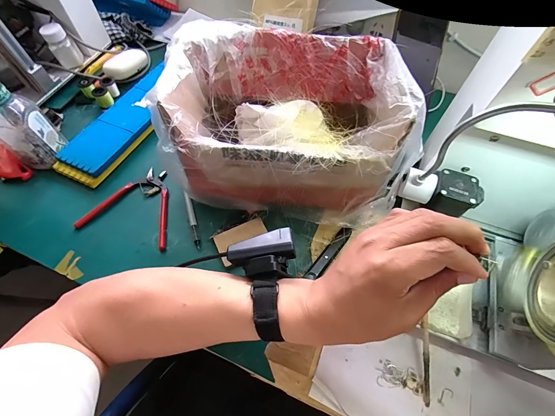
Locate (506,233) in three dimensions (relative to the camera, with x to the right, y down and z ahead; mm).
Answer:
(308, 34, 378)

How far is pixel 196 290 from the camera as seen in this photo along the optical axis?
267mm

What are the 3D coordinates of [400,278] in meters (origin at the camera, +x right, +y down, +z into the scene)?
(0.089, 0.051, 0.205)

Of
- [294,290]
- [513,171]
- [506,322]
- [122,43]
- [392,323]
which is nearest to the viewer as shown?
[392,323]

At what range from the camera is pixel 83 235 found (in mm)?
400

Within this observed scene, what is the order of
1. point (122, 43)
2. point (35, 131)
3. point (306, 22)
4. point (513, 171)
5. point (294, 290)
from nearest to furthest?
point (294, 290), point (513, 171), point (35, 131), point (306, 22), point (122, 43)

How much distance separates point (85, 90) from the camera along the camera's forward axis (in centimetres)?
52.3

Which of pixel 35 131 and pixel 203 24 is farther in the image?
pixel 35 131

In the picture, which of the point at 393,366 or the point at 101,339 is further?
the point at 393,366

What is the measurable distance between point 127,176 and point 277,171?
27.7 centimetres

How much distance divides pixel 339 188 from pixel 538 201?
0.236 m

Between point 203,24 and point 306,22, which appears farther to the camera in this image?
point 306,22

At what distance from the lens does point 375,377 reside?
1.037ft

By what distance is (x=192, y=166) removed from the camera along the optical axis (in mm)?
351

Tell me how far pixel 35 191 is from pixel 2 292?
353 mm

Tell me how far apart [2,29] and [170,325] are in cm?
53.1

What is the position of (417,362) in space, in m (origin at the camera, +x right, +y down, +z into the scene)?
(0.161, 0.178, 0.325)

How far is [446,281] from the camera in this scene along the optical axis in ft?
0.760

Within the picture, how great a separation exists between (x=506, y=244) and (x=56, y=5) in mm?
794

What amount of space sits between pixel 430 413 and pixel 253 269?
24.7cm

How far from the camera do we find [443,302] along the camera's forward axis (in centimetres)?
34.0

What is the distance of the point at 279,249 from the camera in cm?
28.3

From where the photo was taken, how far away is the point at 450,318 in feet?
1.075
